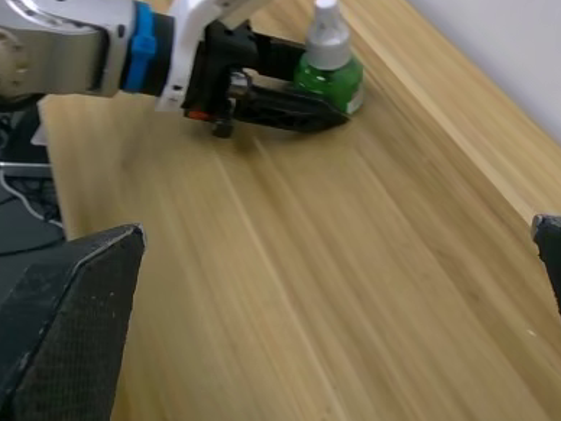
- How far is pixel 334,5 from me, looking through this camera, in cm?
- Approximately 32.8 cm
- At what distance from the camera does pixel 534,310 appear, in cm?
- Approximately 28.9 cm
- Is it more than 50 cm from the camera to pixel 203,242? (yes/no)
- No
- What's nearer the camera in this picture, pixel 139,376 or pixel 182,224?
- Pixel 139,376
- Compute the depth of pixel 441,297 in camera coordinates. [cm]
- Approximately 29.9 cm
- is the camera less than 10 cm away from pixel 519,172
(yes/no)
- No
